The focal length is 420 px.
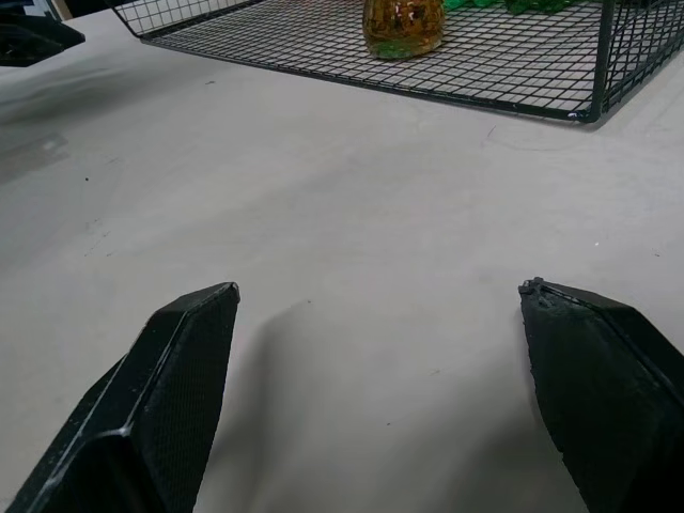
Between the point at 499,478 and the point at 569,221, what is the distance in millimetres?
82

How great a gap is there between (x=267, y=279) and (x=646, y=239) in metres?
0.112

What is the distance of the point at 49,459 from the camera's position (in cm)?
5.5

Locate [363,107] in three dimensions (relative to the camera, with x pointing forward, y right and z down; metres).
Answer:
(0.218, 0.014, -0.076)

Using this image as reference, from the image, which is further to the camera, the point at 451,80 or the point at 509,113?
the point at 451,80

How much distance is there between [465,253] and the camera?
12.7 cm

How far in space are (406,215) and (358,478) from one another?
8.6 cm

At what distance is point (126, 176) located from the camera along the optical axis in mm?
207

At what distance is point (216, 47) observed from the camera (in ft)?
1.223

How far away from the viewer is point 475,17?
0.310m

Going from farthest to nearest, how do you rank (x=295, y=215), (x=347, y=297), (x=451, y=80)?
(x=451, y=80) > (x=295, y=215) > (x=347, y=297)

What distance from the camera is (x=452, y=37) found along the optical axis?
0.928ft

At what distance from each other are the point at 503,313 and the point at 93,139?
0.845 ft

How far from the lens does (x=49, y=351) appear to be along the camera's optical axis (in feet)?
0.411

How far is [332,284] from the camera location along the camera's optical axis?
0.127 metres

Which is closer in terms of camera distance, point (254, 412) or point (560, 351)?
point (560, 351)

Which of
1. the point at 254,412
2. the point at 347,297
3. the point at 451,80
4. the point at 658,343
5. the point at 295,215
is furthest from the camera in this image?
the point at 451,80

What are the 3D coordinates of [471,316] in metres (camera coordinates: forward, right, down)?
(0.110, 0.036, 0.017)

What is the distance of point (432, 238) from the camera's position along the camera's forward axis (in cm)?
13.4

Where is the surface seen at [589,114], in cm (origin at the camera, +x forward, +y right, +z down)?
(16.7, 10.1, -5.6)

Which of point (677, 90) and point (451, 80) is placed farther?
point (451, 80)

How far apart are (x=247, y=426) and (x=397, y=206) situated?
3.45 inches

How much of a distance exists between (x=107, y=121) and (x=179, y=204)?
0.488 ft
